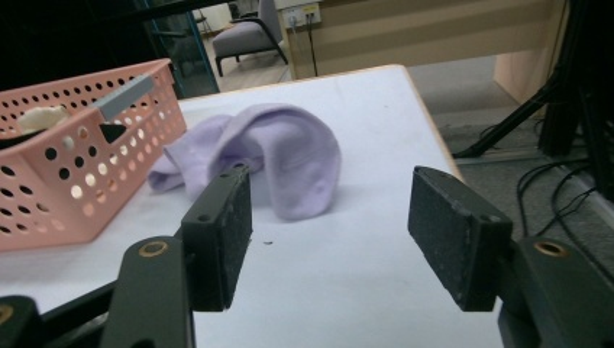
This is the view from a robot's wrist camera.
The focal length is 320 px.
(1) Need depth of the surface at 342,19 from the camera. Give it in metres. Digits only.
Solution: 1.48
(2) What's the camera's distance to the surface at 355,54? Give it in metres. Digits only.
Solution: 1.56
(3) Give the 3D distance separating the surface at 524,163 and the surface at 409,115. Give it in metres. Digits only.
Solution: 1.20
